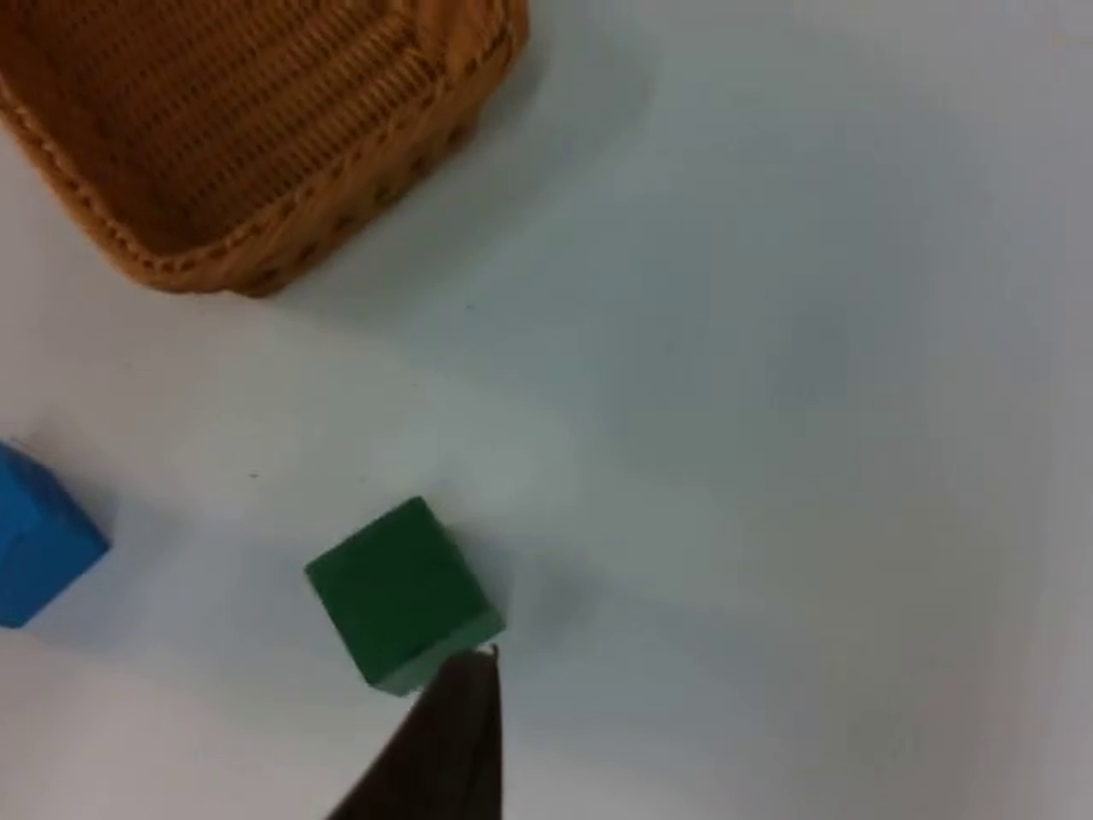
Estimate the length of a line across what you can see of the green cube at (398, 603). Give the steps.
Real size ≈ 4.8 cm
Endpoints: (343, 638), (463, 562)
Size in pixels = √((463 − 343)² + (638 − 562)²) = 142 px
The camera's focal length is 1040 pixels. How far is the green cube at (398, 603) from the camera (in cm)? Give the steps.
Depth = focal length × real size ÷ size in pixels = 1040 × 4.8 ÷ 142 = 35.2 cm
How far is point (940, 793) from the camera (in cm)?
36.9
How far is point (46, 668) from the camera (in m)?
0.412
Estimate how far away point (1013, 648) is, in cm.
38.3
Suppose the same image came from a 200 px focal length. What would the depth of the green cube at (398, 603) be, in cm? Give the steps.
Depth = focal length × real size ÷ size in pixels = 200 × 4.8 ÷ 142 = 6.8 cm
